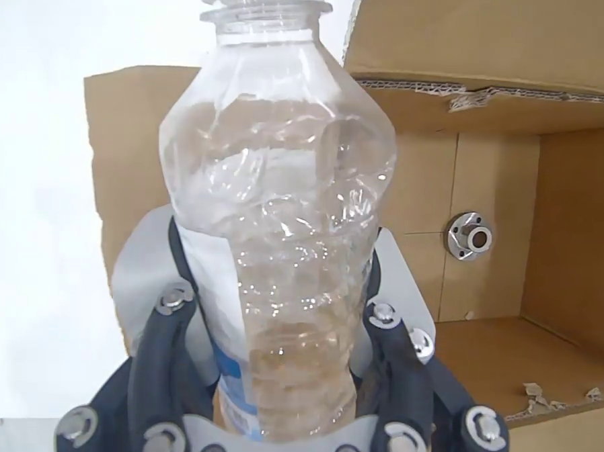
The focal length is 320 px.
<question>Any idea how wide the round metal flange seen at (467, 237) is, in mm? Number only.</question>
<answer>49</answer>
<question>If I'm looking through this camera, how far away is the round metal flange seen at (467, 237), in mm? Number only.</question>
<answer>323</answer>
